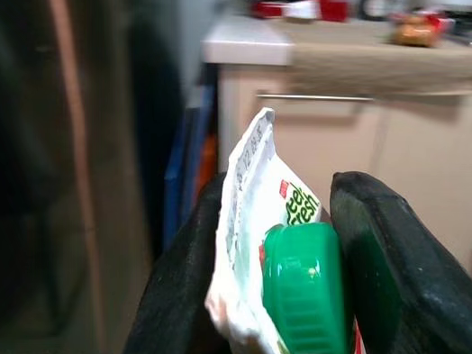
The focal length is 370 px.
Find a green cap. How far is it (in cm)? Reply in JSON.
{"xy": [276, 266], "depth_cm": 7.1}
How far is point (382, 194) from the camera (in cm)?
7.4
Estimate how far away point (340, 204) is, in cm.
8.5
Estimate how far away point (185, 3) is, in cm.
105.6
